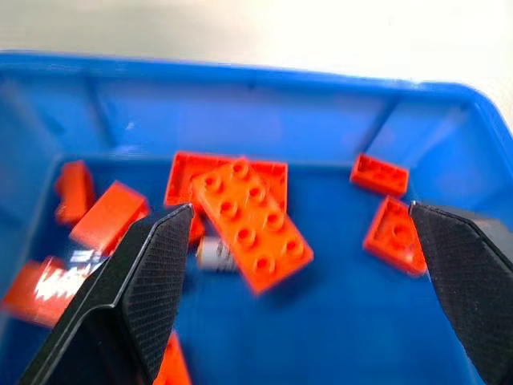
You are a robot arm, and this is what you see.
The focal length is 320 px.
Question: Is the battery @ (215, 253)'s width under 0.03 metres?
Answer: yes

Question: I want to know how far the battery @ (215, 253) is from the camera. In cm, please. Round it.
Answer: 15 centimetres

